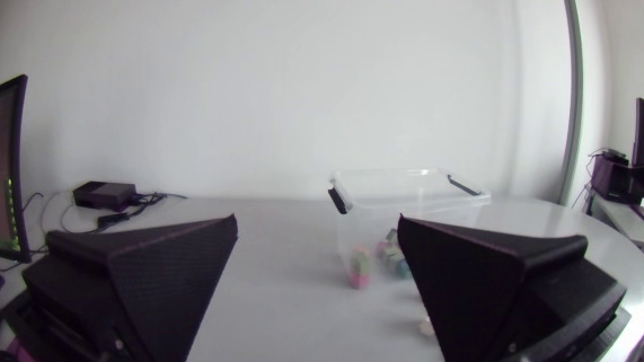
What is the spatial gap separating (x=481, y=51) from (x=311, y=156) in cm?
74.8

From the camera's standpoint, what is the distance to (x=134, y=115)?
0.67 m

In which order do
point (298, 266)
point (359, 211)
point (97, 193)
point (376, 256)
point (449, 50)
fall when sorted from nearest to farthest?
point (359, 211) → point (376, 256) → point (298, 266) → point (97, 193) → point (449, 50)

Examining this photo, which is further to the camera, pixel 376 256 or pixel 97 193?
pixel 97 193

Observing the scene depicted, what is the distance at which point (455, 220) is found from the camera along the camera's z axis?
15.72 inches

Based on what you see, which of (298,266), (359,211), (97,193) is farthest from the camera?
(97,193)

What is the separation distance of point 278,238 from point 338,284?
0.21 m

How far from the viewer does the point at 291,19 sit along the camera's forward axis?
0.64 meters

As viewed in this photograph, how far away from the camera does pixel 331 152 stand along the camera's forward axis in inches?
31.23

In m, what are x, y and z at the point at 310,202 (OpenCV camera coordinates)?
(-0.035, 0.068, 0.807)

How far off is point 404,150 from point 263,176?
1.537ft

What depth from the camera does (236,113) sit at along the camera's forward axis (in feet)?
2.36

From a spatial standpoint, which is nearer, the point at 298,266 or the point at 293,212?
the point at 298,266

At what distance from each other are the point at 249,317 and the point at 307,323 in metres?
0.09

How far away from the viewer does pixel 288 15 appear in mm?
638

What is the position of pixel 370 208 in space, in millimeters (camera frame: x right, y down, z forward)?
(69, 39, 361)

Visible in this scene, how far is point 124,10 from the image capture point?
538 mm

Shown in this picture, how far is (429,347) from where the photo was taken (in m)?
0.29

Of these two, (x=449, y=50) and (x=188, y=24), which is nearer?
(x=188, y=24)

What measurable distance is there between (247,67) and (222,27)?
15.5 cm

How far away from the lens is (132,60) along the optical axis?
60.9 centimetres

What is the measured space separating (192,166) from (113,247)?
80.6cm

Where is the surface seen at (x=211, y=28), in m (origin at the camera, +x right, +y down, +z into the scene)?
(-0.336, -0.454, 0.621)
